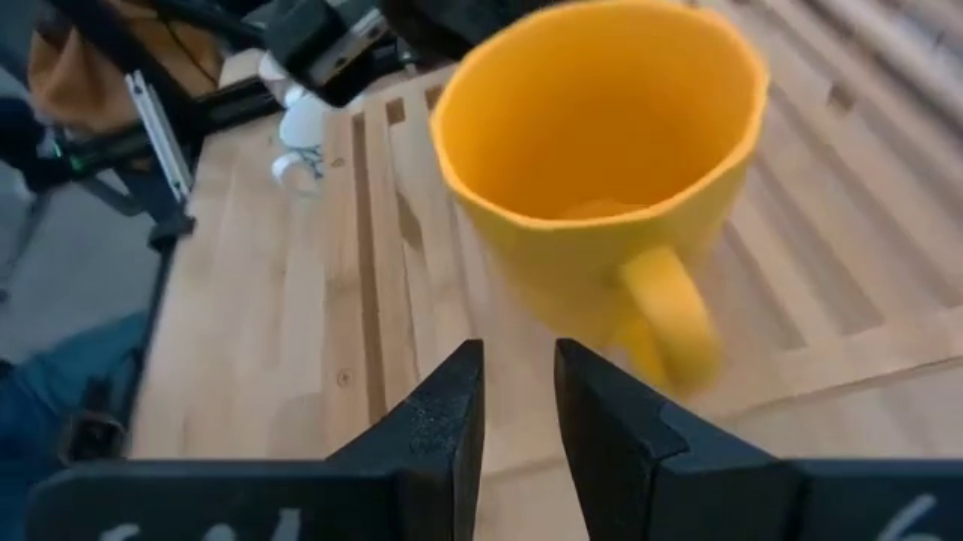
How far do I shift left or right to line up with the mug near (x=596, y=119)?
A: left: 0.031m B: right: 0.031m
B
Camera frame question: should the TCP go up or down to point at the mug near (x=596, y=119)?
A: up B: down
A
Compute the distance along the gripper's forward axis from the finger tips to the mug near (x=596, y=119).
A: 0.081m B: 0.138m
A
